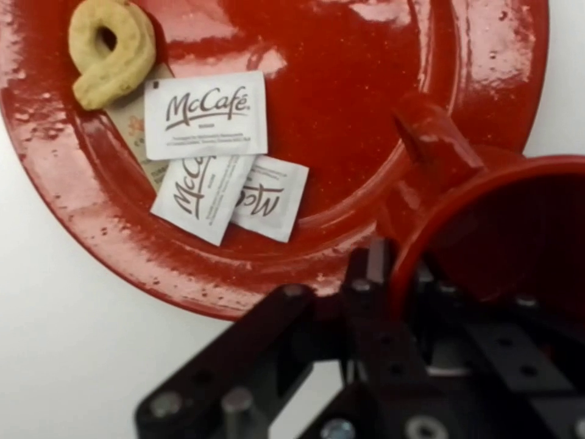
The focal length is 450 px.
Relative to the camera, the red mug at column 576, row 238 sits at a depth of 17.5 cm.
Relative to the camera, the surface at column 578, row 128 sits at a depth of 21.1 cm.
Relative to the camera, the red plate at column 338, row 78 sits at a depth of 22.2 cm.
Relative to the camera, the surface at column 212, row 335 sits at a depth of 27.0 cm.
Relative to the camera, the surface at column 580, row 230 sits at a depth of 17.3 cm.
